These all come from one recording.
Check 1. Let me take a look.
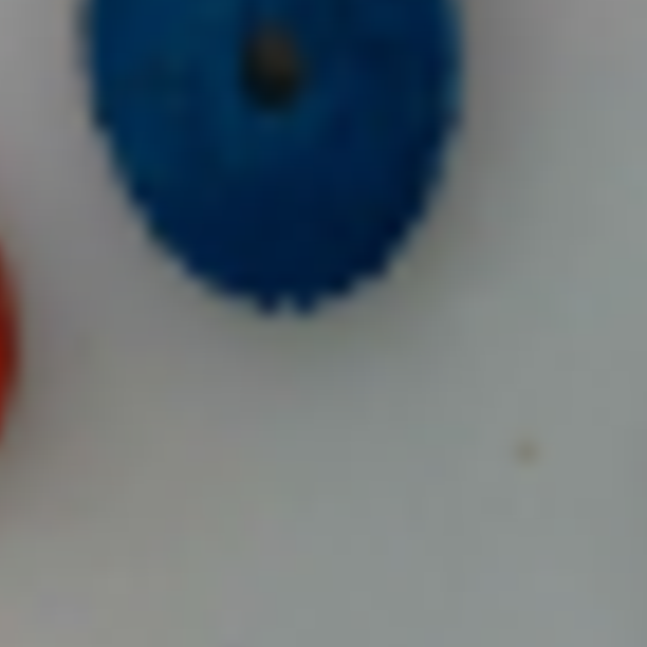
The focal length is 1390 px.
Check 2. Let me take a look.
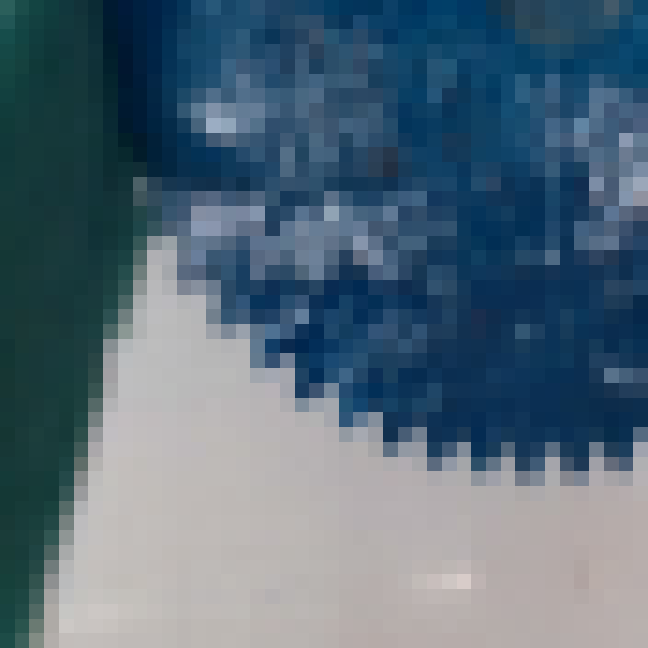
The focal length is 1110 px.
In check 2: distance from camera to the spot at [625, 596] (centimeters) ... 36.2
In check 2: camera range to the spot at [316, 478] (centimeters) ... 35.5
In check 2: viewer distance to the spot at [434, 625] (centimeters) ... 37.4
